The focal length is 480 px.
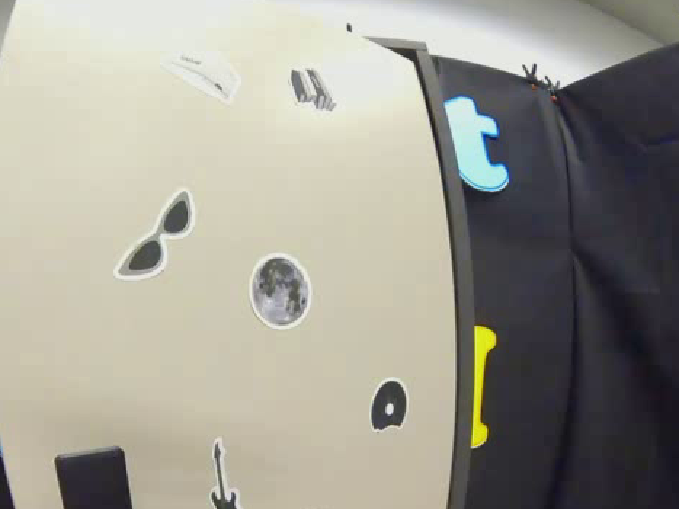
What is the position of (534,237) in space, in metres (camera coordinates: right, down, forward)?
(0.449, -0.065, 1.044)

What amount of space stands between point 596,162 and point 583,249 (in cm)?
24.6

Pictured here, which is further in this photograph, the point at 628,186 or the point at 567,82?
the point at 567,82

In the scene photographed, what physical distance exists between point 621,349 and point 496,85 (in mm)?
773

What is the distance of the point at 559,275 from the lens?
1.043 meters

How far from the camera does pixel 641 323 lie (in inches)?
33.81

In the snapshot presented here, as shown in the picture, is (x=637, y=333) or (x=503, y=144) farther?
(x=503, y=144)

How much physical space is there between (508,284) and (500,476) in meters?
0.496

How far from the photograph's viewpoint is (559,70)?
1.236m

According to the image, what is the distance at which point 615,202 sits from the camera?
3.148ft

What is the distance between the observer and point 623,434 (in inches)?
33.26

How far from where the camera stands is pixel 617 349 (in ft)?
2.998

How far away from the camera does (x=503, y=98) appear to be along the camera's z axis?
1119 millimetres

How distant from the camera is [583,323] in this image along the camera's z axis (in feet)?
3.350

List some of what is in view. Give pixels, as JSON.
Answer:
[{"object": "tall cream cabinet door", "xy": [230, 371]}]

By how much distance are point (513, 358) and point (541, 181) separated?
48.3 cm

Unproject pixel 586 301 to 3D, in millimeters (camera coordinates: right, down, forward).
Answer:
(589, 90, 1023)
